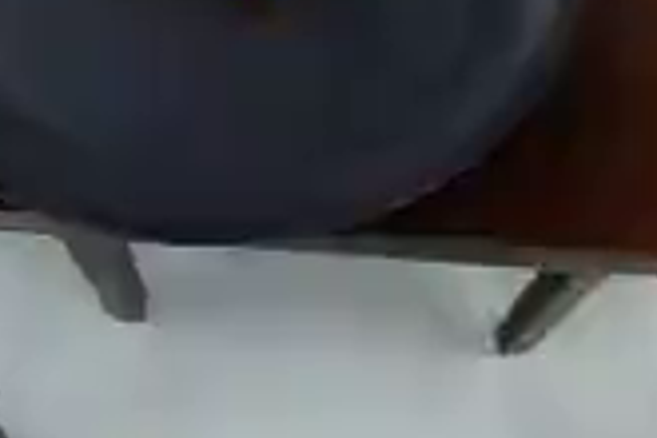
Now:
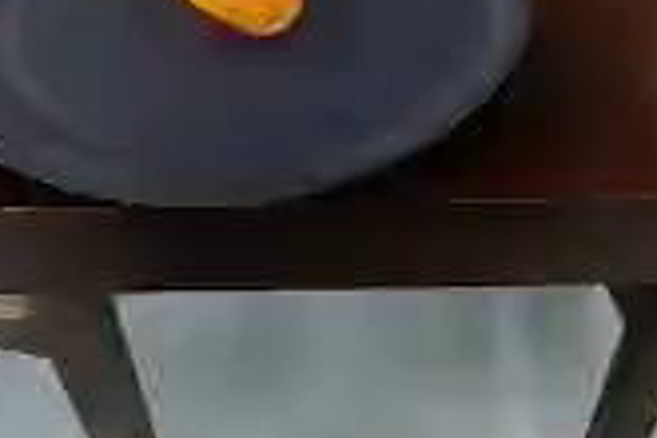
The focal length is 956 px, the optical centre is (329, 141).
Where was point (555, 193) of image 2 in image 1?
[571, 235]
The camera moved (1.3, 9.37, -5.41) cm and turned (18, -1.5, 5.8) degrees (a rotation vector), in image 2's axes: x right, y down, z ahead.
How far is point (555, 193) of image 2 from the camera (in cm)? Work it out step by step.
Match in image 1: (571, 235)
Lens distortion: small
Corrected for the turn = (571, 235) rotated by (-18, 1.5, -5.8) degrees = (644, 531)
Disparity in y = 531 - 193 = 338 px
Pixels from centre = 531 - 141 = 390 px
Depth = (focal length * move down - pixels from centre * move ahead) / disparity = (956 * 9.37 - 390 * (-5.41)) / 338 = (8957.72 - (-2109.9)) / 338 = 11067.62 / 338 = 32.7 cm
